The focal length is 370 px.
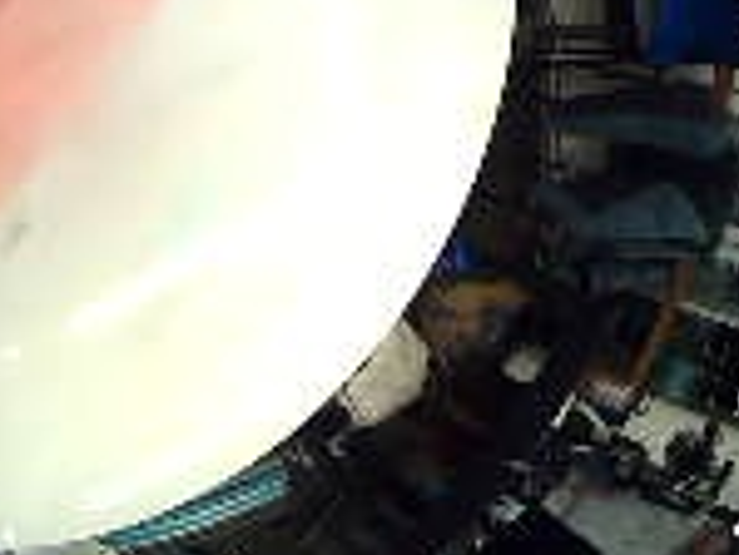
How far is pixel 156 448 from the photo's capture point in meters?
0.230

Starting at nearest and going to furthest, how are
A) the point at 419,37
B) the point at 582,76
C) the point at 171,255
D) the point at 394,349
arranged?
the point at 171,255 < the point at 419,37 < the point at 394,349 < the point at 582,76

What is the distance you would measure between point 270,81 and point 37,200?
0.419 ft

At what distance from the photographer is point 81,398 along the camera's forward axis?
176 millimetres

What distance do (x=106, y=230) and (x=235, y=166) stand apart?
72mm

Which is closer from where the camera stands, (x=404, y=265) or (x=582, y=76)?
(x=404, y=265)

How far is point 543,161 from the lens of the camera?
7.319 feet

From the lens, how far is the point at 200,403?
0.235 m

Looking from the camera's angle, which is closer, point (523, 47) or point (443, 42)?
point (443, 42)

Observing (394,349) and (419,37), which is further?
(394,349)

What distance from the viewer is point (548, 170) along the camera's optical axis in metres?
2.269

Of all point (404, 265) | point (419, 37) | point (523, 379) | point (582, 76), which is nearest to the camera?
point (419, 37)

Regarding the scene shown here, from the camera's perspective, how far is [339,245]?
0.249 meters

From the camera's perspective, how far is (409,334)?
1.269 metres

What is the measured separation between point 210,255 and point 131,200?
54 millimetres

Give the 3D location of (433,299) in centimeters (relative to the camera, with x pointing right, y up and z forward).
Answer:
(19.3, -7.1, 117.2)

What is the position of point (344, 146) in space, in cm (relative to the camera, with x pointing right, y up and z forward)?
(-1.3, 7.8, 21.4)

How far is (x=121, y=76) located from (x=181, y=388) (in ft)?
0.612

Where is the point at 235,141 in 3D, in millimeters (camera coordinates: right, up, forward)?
(-65, 65, 166)

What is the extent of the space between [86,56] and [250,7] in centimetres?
8.3

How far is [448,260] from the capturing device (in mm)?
1238

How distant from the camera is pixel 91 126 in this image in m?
0.116

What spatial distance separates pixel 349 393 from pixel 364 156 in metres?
1.033
